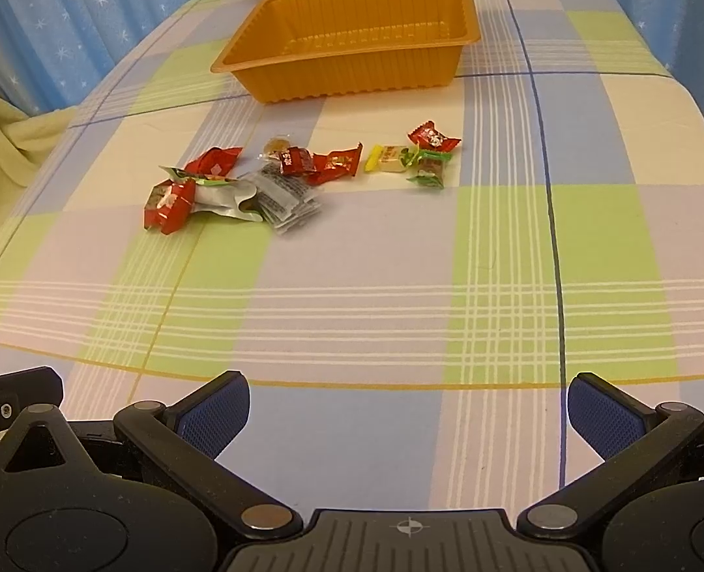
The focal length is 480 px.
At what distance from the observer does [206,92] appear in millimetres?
574

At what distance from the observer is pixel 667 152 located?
14.01 inches

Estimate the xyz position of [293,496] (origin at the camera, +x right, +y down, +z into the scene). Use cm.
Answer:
(-3.7, 12.4, 26.8)

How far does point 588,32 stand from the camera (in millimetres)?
493

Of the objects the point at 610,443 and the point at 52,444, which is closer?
the point at 52,444

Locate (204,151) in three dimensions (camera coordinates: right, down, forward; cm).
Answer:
(-16.1, -14.1, 49.5)

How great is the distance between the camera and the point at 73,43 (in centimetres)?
106.4

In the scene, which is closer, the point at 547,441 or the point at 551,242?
the point at 547,441

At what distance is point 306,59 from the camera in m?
0.432

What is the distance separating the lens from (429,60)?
433 millimetres

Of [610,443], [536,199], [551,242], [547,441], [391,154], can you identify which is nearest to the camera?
[610,443]

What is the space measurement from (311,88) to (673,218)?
0.373 metres

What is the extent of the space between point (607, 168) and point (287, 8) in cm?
46.1

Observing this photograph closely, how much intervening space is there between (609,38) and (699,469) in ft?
1.911

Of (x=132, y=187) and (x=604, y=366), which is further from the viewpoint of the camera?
(x=132, y=187)

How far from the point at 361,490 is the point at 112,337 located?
24.1cm

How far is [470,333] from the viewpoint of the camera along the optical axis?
0.304m

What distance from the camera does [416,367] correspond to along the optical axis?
0.984 ft

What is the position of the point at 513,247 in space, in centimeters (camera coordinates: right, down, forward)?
(11.6, -2.7, 33.6)

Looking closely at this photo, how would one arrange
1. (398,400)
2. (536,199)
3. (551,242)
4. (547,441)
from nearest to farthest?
(547,441)
(398,400)
(551,242)
(536,199)

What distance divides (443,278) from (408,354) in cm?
6.3

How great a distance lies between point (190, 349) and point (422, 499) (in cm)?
19.6

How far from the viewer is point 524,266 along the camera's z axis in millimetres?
325
